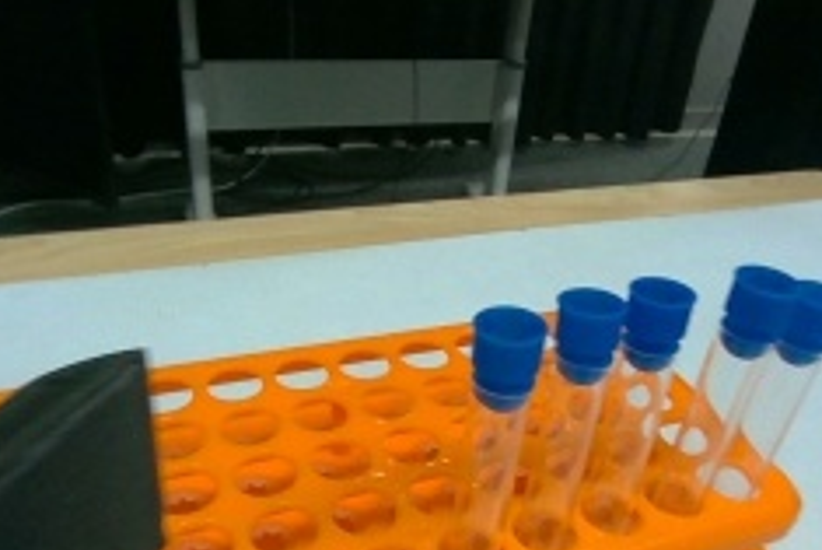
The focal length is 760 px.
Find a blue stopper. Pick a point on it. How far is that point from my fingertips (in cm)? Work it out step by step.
Where the fingertips would meet: pixel (517, 399), depth ≈ 11.2 cm
Blue stopper: pixel (505, 327), depth ≈ 17.6 cm
Ahead = object depth − fingertip depth = 17.6 − 11.2 = 6.4 cm
Right of the fingertips ≈ 0.3 cm
Down from the fingertips ≈ -1.3 cm
Total distance = √(ahead² + right² + down²) = √(6.4² + 0.3² + (-1.3)²) = 6.5 cm
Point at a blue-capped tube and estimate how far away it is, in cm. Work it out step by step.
Pixel: (589, 310)
Edge pixels: (541, 415), (596, 426)
Apparent size = √((596 − 541)² + (426 − 415)²) = 56 px
Actual size ≈ 1.4 cm
Depth = focal length × actual size ÷ apparent size = 760 × 1.4 ÷ 56 = 19.0 cm
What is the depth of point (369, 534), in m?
0.206
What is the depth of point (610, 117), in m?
2.501
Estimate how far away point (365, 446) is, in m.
0.234
